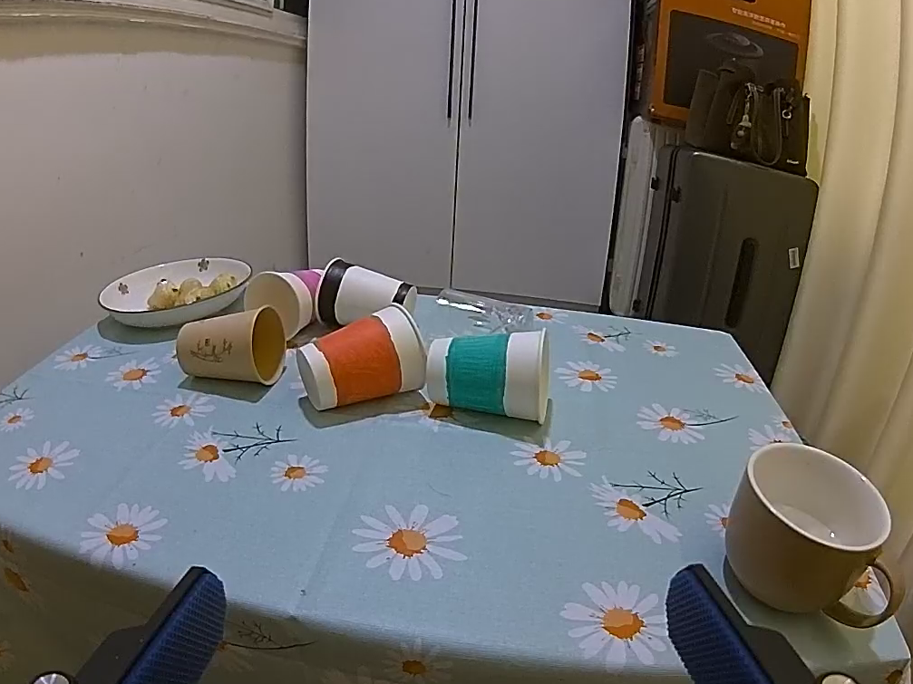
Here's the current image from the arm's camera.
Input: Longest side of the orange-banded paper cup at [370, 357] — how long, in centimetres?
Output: 10.1
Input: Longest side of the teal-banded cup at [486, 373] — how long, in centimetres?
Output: 9.6
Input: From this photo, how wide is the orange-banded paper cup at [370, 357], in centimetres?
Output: 6.4
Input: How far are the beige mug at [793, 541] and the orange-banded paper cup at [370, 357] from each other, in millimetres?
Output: 328
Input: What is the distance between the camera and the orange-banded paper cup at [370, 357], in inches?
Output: 17.2
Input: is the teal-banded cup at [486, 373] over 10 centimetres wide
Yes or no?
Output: no
